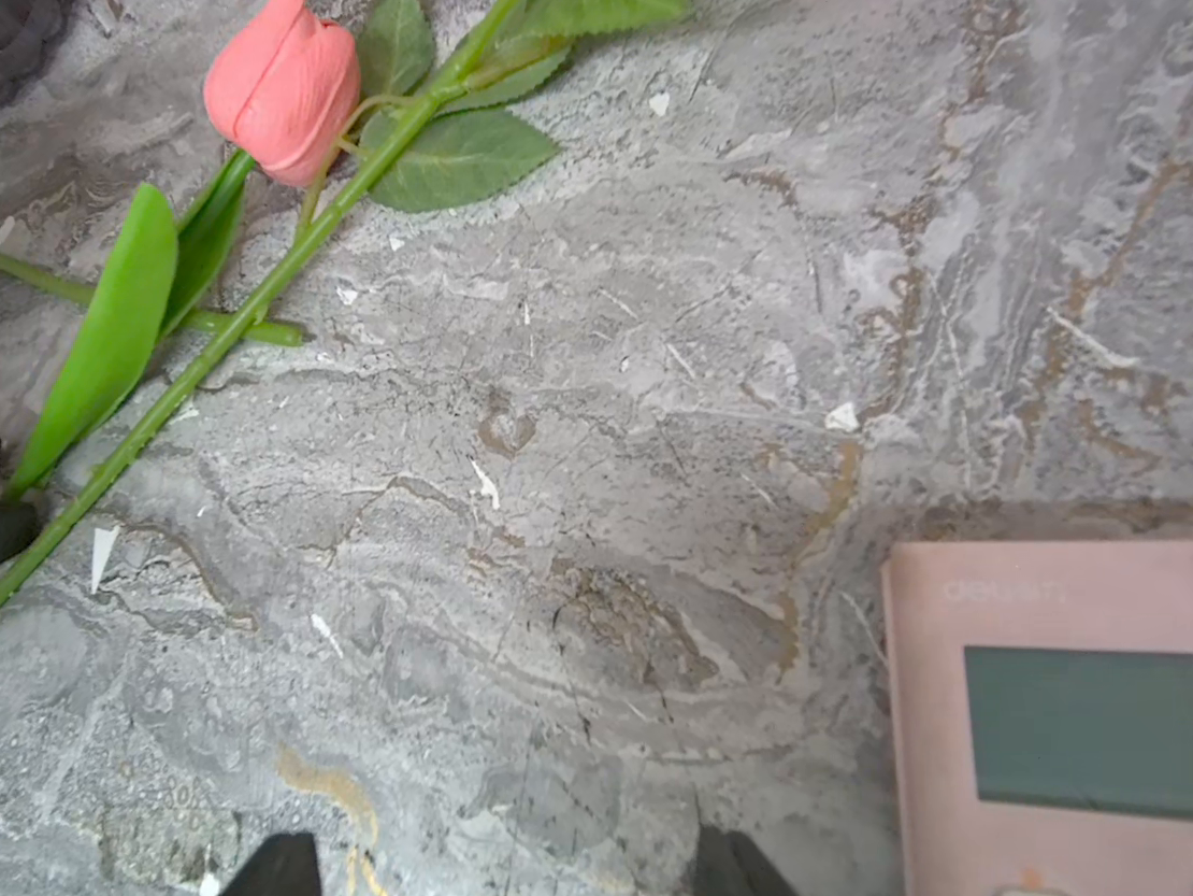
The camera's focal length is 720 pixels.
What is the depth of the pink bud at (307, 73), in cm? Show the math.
Physical size: about 4.2 cm
Opposite edges: (241, 147), (347, 30)
Size in pixels = sqrt((347 - 241)^2 + (147 - 30)^2) = 158 px
Distance from the camera = focal length * physical size / size in pixels = 720 * 4.2 / 158 = 19.1 cm
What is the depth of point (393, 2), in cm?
22.0
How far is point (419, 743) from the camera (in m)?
0.17
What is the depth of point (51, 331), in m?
0.25
